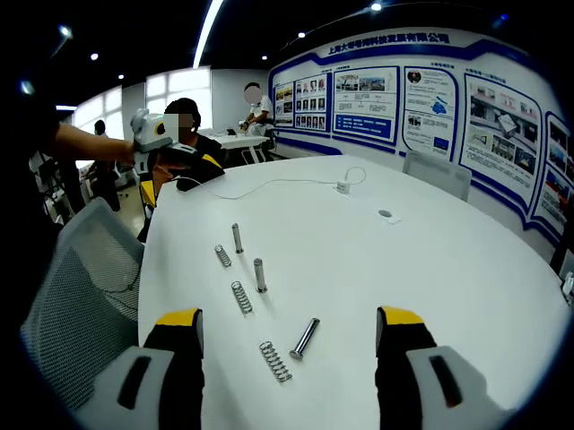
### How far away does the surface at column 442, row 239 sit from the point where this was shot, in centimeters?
It's 36.9 cm away.

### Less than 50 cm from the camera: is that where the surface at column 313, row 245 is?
yes

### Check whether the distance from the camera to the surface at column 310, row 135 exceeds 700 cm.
no

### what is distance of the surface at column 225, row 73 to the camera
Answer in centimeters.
Looks like 337.5 cm.

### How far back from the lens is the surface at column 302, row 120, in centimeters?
336.9 cm from the camera.

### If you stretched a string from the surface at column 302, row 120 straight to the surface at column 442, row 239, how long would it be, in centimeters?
About 364.0 cm, straight-line.

